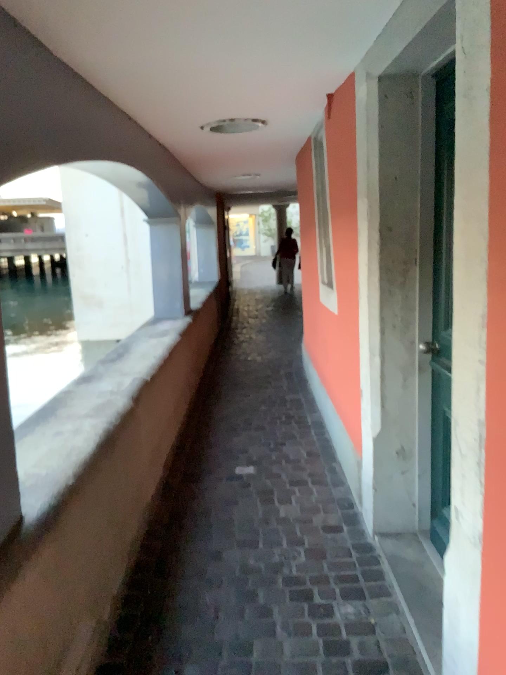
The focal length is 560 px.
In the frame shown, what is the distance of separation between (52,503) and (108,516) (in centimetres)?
50

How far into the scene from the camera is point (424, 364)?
7.73 feet

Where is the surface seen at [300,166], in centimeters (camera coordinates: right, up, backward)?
(40, 137, -470)

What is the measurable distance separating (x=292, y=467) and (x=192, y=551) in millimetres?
943

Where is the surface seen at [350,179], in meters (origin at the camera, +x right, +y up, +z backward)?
(0.45, 0.69, -2.59)

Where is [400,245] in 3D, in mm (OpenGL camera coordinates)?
(592, 338, -2244)

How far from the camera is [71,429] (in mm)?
2111

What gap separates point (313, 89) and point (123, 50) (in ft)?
3.49

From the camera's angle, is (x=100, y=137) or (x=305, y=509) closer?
(x=100, y=137)

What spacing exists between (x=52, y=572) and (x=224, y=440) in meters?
2.14

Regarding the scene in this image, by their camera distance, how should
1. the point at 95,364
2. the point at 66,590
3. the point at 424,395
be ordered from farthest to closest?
1. the point at 95,364
2. the point at 424,395
3. the point at 66,590

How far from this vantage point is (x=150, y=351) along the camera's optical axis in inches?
138

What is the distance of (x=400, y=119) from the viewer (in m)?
2.15

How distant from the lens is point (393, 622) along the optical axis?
1938mm

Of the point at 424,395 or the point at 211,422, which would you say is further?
the point at 211,422

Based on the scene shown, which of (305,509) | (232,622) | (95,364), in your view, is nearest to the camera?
(232,622)

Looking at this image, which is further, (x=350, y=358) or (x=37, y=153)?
(x=350, y=358)

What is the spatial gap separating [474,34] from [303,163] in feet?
11.7

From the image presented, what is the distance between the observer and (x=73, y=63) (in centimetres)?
197

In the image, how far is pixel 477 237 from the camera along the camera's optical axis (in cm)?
123

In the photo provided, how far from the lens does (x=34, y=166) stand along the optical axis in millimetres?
1658

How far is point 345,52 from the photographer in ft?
6.87

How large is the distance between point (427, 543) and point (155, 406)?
1.50 m
